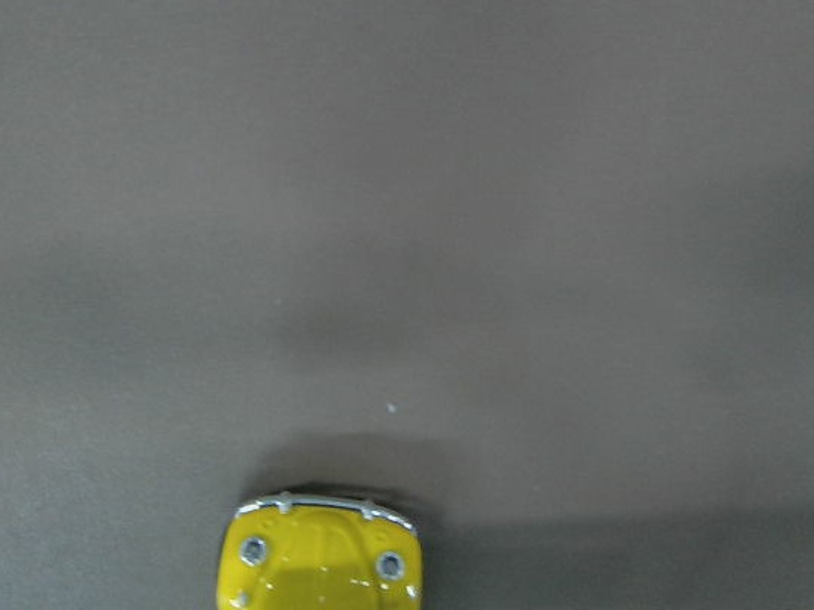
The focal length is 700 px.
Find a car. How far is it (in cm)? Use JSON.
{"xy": [299, 550], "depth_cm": 15.6}
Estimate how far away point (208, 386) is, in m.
0.161
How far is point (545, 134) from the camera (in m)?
0.136
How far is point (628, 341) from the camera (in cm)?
15.3
